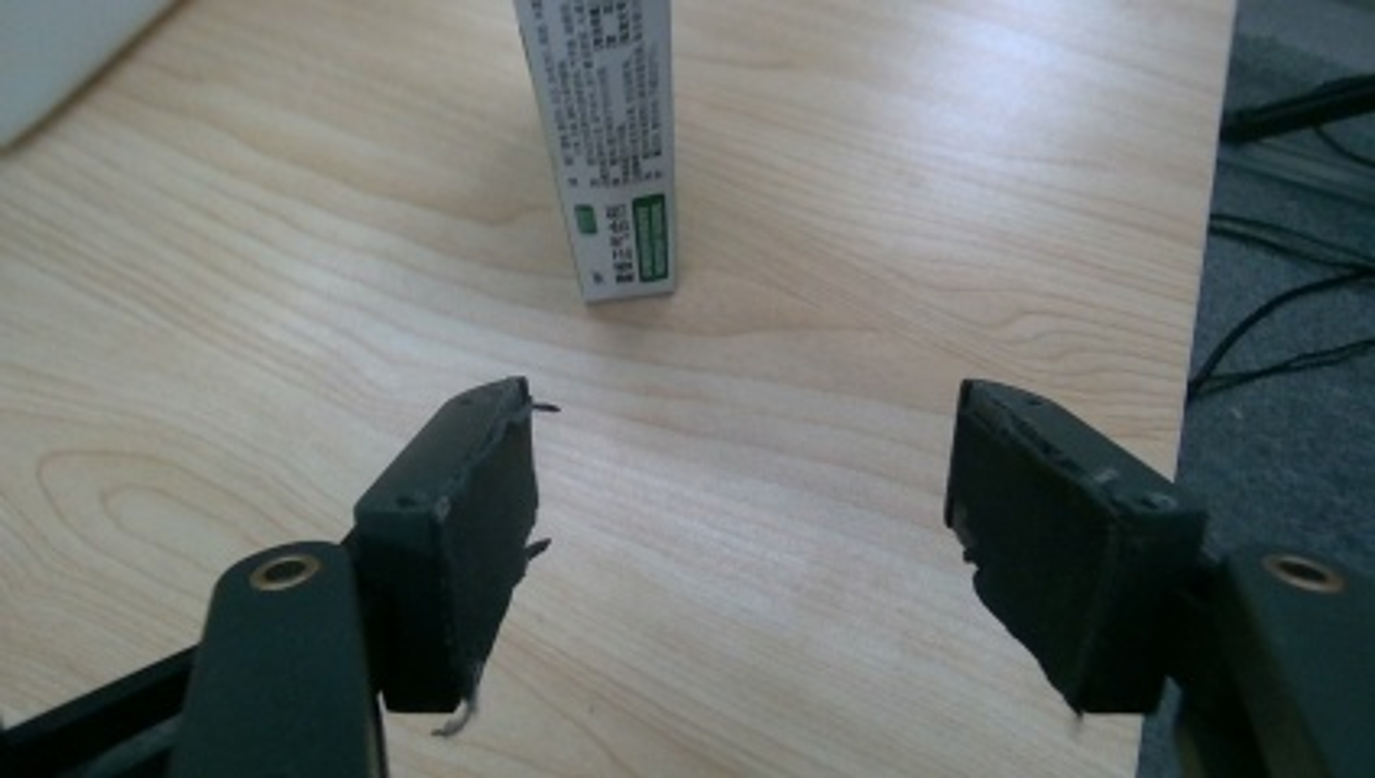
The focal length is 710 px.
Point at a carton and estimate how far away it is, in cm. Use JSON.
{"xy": [608, 147], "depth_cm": 15.4}
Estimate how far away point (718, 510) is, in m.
0.181
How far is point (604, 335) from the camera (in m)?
0.203
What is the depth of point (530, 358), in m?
0.199
